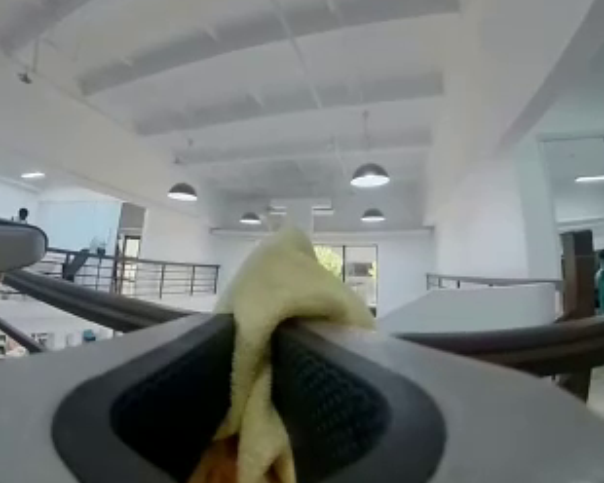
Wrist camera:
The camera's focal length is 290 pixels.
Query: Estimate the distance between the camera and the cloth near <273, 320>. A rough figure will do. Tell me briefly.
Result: About 0.1 m from the camera.
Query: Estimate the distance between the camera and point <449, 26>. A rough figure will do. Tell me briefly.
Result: About 2.7 m from the camera.
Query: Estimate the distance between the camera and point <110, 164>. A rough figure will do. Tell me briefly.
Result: About 4.5 m from the camera.
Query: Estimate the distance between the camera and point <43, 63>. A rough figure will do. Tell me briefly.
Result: About 2.7 m from the camera.
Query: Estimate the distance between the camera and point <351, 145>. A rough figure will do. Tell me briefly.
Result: About 5.1 m from the camera.
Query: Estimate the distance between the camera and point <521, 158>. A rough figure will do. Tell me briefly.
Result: About 2.6 m from the camera.
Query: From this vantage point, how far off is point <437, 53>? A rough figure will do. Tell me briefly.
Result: Looks like 3.1 m.
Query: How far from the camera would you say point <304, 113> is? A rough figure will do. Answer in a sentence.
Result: The depth is 4.3 m.
